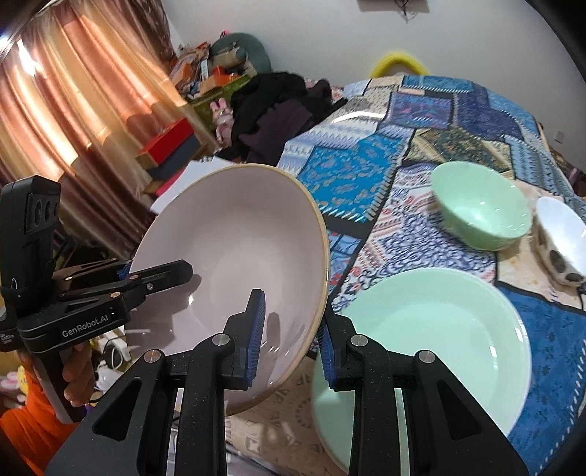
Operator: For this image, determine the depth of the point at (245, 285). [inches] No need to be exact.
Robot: roughly 6 in
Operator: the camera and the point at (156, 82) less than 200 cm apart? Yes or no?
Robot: yes
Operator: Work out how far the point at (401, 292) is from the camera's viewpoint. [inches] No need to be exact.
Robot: roughly 7 in
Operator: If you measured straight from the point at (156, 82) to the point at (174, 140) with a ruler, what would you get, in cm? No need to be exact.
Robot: roughly 87 cm
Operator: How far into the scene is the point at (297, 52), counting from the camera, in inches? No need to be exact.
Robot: roughly 45 in
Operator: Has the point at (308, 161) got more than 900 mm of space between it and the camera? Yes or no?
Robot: no
